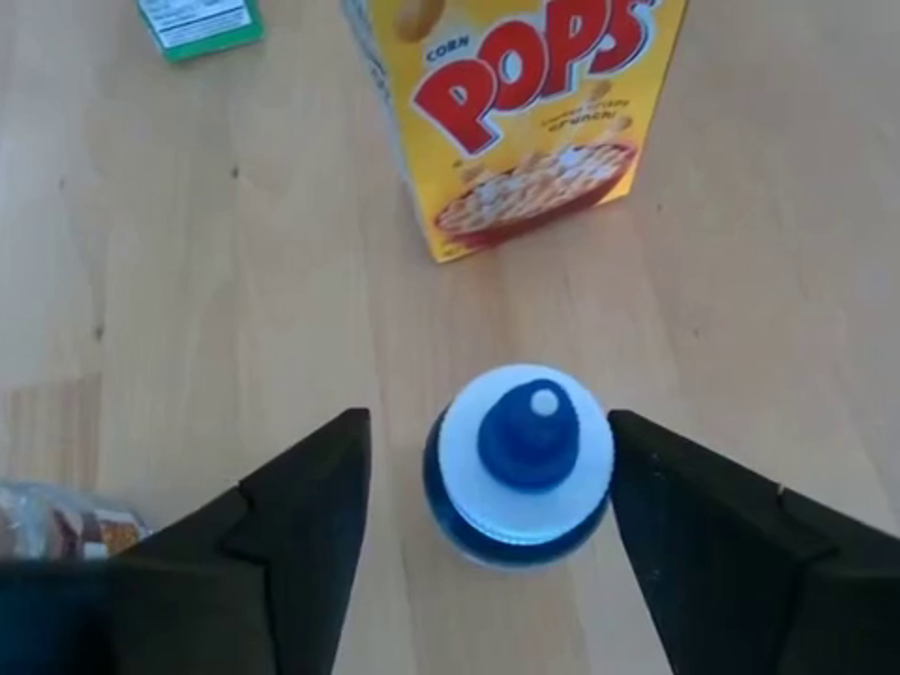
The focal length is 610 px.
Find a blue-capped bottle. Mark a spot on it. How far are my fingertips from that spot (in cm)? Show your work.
Where the fingertips would meet: at (496, 437), depth ≈ 10.9 cm
Blue-capped bottle: at (518, 450), depth ≈ 8.7 cm
Forward = object depth - fingertip depth = 8.7 - 10.9 = -2.2 cm
Right of the fingertips ≈ 0.1 cm
Down from the fingertips ≈ -0.2 cm
Distance = √(forward² + right² + down²) = √((-2.2)² + 0.1² + (-0.2)²) = 2.2 cm
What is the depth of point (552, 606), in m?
0.17
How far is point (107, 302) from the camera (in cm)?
21.7
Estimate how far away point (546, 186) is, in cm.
18.9
